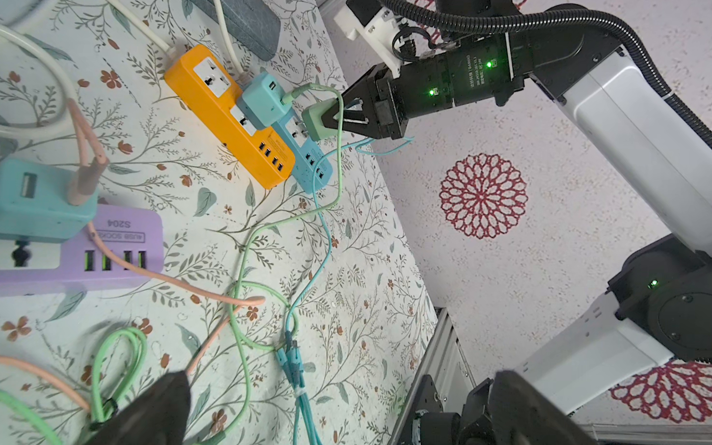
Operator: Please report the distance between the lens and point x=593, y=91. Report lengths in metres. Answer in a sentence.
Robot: Along the camera's viewing axis, point x=593, y=91 is 0.287 m out.
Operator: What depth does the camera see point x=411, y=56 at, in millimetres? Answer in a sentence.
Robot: In this image, the depth of point x=411, y=56 is roughly 348 mm.
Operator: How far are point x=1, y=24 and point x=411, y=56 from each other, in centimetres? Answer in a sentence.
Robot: Point x=1, y=24 and point x=411, y=56 are 33.9 cm apart.
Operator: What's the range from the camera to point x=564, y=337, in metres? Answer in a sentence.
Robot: Looking through the camera, point x=564, y=337 is about 0.374 m away.
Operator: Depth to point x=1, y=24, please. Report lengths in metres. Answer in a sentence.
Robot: Seen from the camera, point x=1, y=24 lies at a depth of 0.213 m.
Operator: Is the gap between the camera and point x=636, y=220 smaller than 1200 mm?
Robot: Yes
